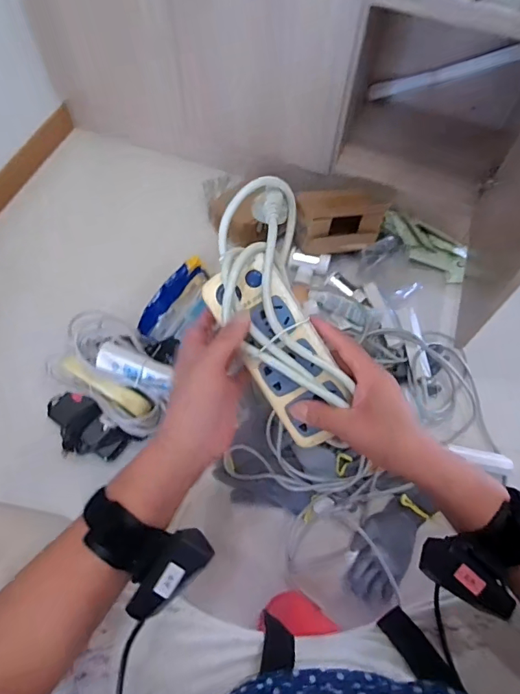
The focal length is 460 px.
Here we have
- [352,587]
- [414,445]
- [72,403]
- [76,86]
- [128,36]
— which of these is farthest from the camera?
[76,86]

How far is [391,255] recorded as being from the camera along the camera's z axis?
1113 millimetres

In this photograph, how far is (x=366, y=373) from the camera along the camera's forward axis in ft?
1.267

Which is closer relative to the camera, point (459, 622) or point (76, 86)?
point (459, 622)

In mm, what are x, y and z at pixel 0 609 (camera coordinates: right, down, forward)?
(-179, 181, 319)

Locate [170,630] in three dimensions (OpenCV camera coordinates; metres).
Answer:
(-0.088, 0.276, 0.451)

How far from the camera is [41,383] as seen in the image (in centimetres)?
105.3

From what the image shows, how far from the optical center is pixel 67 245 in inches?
47.63

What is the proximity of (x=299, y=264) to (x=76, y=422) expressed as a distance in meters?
0.606

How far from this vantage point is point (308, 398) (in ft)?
1.332

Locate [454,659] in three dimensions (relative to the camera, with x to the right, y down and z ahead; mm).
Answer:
(196, 316, 468)

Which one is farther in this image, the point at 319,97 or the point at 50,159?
the point at 50,159

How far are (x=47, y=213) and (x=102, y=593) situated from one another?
1145 mm

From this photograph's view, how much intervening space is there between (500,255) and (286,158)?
540 millimetres

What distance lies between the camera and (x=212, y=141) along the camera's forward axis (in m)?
1.199

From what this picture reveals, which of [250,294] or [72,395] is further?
[72,395]

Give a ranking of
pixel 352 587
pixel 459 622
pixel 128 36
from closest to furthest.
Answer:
pixel 459 622
pixel 352 587
pixel 128 36

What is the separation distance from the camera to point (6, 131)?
118.3cm

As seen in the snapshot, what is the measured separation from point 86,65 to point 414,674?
137.5cm

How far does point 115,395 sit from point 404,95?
40.11 inches

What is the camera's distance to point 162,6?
0.939 meters

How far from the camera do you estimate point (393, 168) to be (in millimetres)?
1263

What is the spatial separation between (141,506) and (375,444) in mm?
185
